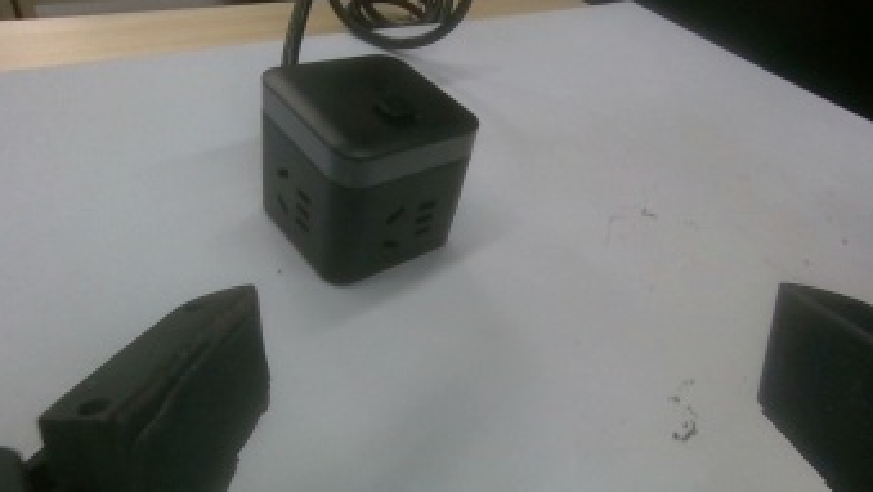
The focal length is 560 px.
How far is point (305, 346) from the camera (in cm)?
18.3
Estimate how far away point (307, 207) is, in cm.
19.3
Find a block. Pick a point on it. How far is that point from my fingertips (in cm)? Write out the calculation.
Where the fingertips would meet: at (506, 310), depth ≈ 11.4 cm
Block: at (366, 163), depth ≈ 17.0 cm
Forward = object depth − fingertip depth = 17.0 − 11.4 = 5.6 cm
Right of the fingertips ≈ -3.7 cm
Down from the fingertips ≈ -4.1 cm
Straight-line distance = √(forward² + right² + down²) = √(5.6² + (-3.7)² + (-4.1)²) = 7.9 cm
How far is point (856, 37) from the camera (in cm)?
53.0
